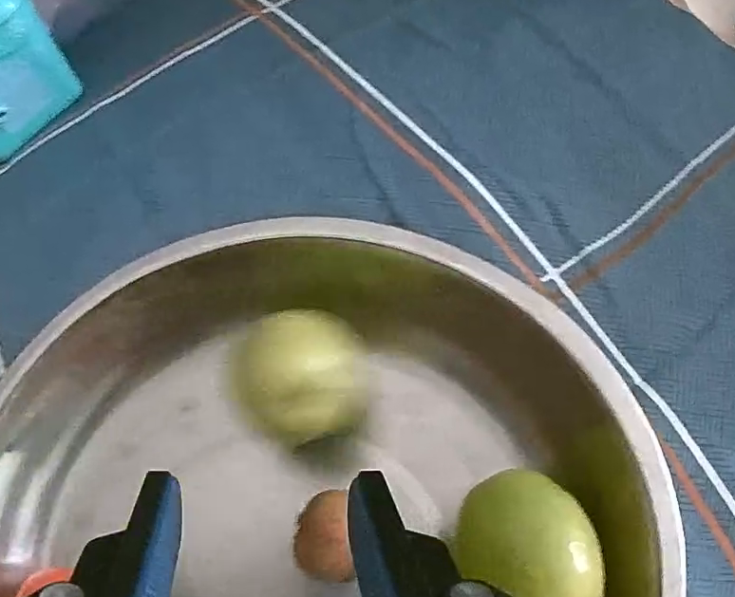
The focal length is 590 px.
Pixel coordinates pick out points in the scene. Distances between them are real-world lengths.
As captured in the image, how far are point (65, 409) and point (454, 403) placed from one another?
0.133 meters

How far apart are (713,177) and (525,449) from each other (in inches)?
5.58

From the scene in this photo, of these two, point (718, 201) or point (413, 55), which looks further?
point (413, 55)

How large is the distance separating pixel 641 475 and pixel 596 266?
0.084m

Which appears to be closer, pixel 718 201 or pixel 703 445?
pixel 703 445

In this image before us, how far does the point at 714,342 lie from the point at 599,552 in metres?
0.092

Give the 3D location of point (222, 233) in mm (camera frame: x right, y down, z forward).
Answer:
(-47, -22, 187)

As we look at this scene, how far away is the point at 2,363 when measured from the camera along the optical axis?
0.205m

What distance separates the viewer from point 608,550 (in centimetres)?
14.1

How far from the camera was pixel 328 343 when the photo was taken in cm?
16.4

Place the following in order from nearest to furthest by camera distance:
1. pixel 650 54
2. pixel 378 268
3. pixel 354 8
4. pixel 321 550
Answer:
1. pixel 321 550
2. pixel 378 268
3. pixel 650 54
4. pixel 354 8

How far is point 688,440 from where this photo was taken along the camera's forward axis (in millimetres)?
164

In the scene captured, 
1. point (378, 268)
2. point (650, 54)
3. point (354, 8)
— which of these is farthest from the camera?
point (354, 8)

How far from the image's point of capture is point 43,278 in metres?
0.223

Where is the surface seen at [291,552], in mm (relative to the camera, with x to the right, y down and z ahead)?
(-22, 79, 167)

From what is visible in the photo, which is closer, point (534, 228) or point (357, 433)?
point (357, 433)

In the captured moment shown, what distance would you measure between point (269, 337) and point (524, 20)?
21.1 cm

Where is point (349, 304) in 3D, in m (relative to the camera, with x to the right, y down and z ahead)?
(-0.006, 0.002, 0.191)

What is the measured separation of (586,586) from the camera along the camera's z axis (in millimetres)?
123

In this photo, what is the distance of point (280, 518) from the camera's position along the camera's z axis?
17.3cm

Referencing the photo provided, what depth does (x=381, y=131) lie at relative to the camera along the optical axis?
0.237 meters

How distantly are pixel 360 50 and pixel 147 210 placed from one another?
12.7 cm

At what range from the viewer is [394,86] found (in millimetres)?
249
